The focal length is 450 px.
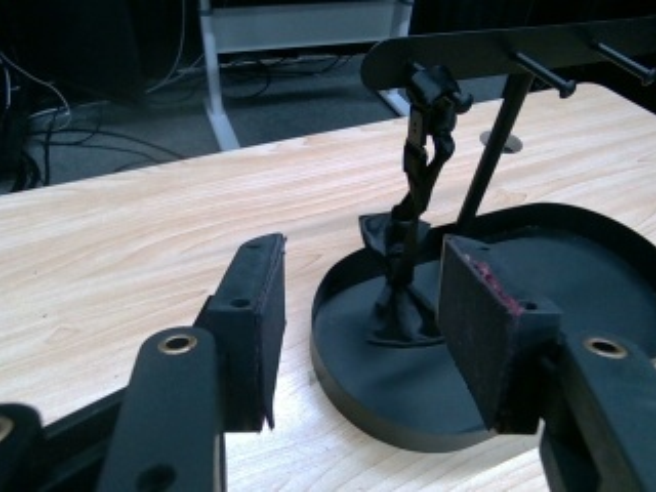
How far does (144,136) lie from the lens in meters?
1.574

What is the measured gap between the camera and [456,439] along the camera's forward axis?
0.255 m

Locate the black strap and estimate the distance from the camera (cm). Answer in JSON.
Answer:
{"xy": [419, 193], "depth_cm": 24.0}

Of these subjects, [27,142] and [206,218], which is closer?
[206,218]

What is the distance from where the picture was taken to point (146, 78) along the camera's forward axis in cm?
177.9

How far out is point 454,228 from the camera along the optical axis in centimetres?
36.5

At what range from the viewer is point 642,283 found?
37.4cm

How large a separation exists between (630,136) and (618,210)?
16.7 centimetres

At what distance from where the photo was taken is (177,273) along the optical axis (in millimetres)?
352

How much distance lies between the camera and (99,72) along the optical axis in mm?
1445

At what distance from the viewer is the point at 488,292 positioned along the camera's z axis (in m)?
0.079

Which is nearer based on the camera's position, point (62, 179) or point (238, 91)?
point (62, 179)

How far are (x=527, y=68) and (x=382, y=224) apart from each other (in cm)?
11.7

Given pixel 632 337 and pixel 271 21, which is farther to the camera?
pixel 271 21

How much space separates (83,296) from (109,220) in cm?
8.3

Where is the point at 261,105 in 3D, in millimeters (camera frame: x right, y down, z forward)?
(-267, -562, 1778)

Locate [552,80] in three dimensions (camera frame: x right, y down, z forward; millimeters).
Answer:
(108, -79, 214)

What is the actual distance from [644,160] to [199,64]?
5.651 ft
